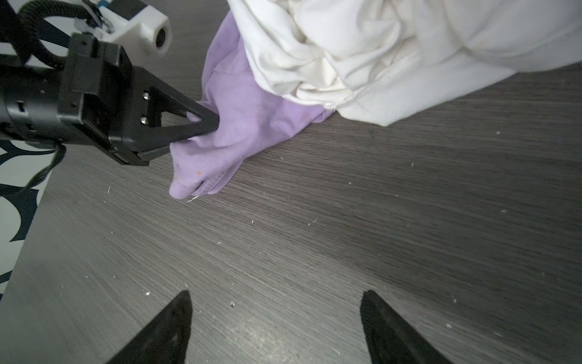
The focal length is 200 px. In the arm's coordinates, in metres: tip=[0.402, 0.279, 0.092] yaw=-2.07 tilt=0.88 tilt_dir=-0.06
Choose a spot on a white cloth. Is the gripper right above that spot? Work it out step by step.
White cloth: at (376, 59)
Spot straight below the gripper: (322, 278)
Gap right in the image ~ 0.058 m
Gap up in the image ~ 0.128 m
Image right, in the arm's axes = (cos(yaw), sin(yaw)) = (cos(-2.07), sin(-2.07)) = (-0.479, -0.878)
Image up, in the arm's axes = (-sin(yaw), cos(yaw)) = (0.878, -0.479)
Move = gap right * image right + gap up * image up = 0.058 * (-0.479, -0.878) + 0.128 * (0.878, -0.479) = (0.085, -0.112) m
Target = tip + move = (0.402, 0.279) + (0.085, -0.112) = (0.487, 0.167) m
Distance to move = sqrt(0.085**2 + (-0.112)**2) = 0.141 m
Lined up (within 0.02 m)? 0.141 >= 0.02, so no
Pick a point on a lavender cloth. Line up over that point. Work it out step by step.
Lavender cloth: at (261, 119)
Spot straight below the gripper: (322, 278)
Gap right in the image ~ -0.034 m
Gap up in the image ~ 0.121 m
Image right, in the arm's axes = (cos(yaw), sin(yaw)) = (cos(-2.07), sin(-2.07)) = (-0.479, -0.878)
Image up, in the arm's axes = (-sin(yaw), cos(yaw)) = (0.878, -0.479)
Move = gap right * image right + gap up * image up = -0.034 * (-0.479, -0.878) + 0.121 * (0.878, -0.479) = (0.123, -0.028) m
Target = tip + move = (0.402, 0.279) + (0.123, -0.028) = (0.525, 0.251) m
Distance to move = sqrt(0.123**2 + (-0.028)**2) = 0.126 m
Lined up before moving (within 0.02 m)? 0.126 >= 0.02, so no
